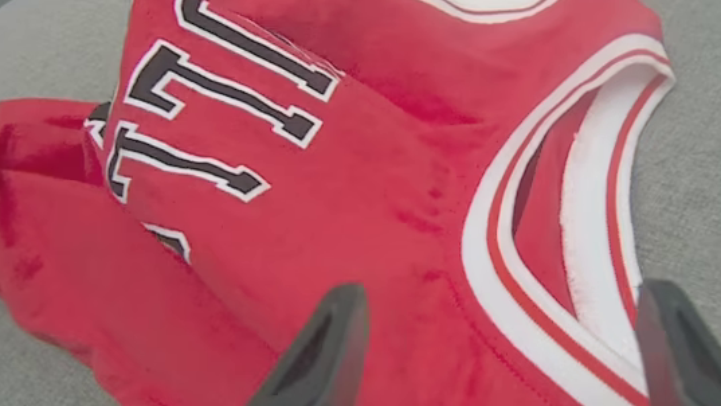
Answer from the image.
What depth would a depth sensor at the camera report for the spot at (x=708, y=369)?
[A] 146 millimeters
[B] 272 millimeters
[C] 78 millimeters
C
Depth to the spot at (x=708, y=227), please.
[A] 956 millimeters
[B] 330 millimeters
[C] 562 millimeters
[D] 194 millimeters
D
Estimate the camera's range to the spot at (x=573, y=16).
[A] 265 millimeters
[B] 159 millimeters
A
